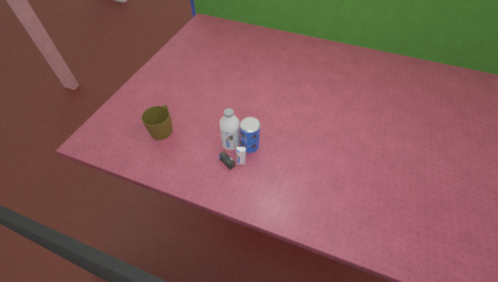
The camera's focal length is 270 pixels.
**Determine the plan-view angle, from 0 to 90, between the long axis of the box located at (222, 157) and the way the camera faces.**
about 42°

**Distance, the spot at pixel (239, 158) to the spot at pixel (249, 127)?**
about 111 mm

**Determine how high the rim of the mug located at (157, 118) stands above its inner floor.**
about 81 mm

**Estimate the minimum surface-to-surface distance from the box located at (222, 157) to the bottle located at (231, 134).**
about 28 mm

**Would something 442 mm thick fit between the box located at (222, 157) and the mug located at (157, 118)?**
nope

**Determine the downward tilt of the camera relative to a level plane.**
about 51°

